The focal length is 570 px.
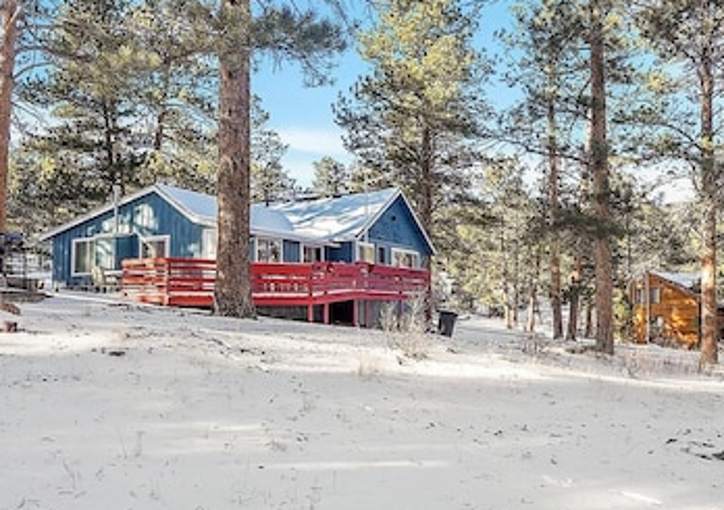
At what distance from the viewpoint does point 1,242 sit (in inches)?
512

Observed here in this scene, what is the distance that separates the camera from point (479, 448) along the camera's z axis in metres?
4.57

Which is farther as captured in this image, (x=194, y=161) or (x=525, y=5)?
(x=194, y=161)

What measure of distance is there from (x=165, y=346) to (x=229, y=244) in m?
4.02

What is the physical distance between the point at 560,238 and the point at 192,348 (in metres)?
9.78

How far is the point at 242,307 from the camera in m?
11.2

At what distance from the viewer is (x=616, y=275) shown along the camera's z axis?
1544 inches

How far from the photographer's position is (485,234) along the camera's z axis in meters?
42.2

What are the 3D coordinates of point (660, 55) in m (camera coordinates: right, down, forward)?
(5.93, -3.91, 11.25)

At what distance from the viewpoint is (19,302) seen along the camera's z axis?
10.1 m

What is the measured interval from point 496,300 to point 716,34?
2173 inches

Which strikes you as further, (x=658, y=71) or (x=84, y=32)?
(x=658, y=71)

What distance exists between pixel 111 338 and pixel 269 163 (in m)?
31.1

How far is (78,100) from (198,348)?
23.8m

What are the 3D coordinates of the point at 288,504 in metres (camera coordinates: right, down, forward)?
(-0.44, 1.52, 3.37)

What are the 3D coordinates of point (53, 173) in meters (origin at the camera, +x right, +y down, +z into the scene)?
(-14.12, -3.57, 28.09)

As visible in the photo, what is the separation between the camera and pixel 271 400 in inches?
217

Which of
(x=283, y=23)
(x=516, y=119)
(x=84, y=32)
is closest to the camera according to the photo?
(x=283, y=23)

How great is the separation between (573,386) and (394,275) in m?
13.7

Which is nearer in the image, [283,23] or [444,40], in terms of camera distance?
[283,23]

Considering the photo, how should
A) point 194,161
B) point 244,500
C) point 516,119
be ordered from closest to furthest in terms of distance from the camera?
point 244,500 → point 516,119 → point 194,161

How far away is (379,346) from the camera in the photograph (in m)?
9.13

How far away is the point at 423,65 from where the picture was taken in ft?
78.4
